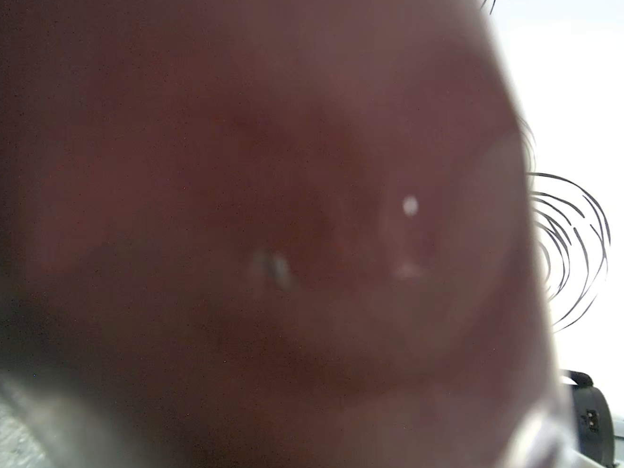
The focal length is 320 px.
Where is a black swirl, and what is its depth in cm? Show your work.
Location: (570, 218)
Endpoints: (565, 179), (585, 312)
Size in the image = √((585 - 565)² + (312 - 179)²) = 134 px
Real size ≈ 24.3 cm
Depth = focal length × real size / size in the image = 320 × 24.3 / 134 = 58.0 cm
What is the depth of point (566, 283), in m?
0.59
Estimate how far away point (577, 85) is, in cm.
49.8
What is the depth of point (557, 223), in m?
0.56
